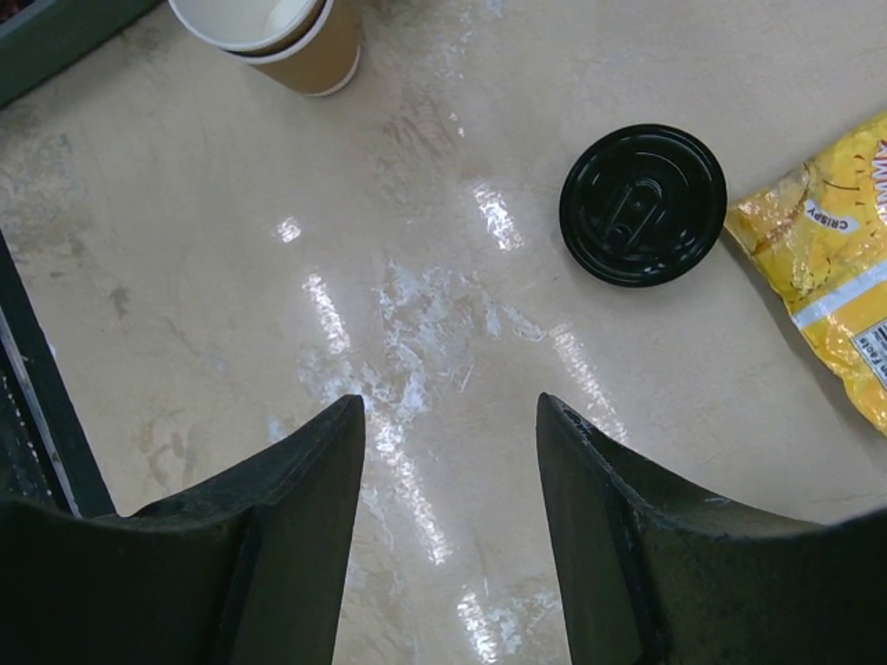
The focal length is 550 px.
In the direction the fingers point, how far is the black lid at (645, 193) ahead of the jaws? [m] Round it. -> Roughly 0.19 m.
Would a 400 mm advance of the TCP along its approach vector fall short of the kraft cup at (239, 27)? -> No.
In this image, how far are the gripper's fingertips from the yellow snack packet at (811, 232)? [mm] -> Roughly 273 mm.
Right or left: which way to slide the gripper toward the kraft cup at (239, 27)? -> Left.
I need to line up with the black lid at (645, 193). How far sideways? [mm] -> 112 mm to the right.
